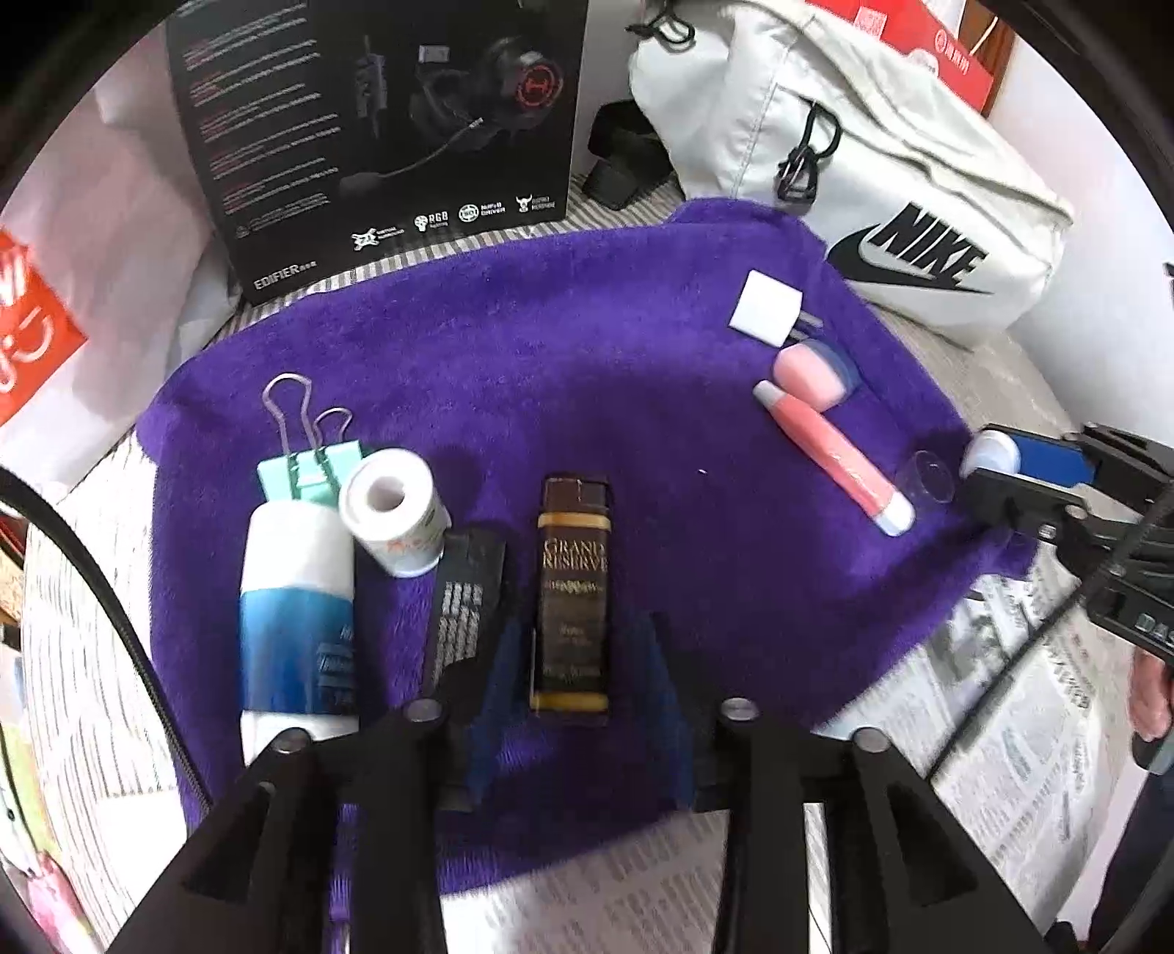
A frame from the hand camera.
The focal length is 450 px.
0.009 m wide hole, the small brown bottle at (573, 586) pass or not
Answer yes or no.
No
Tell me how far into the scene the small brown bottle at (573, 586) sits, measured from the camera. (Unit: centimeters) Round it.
About 13 cm.
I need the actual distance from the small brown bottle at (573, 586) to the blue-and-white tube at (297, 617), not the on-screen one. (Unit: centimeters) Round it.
Straight line: 8 cm.
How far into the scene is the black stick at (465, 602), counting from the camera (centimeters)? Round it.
That's 13 cm.
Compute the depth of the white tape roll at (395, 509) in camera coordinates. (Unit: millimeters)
About 117 mm.
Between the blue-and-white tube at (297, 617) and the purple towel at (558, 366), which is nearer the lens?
The blue-and-white tube, it seems.
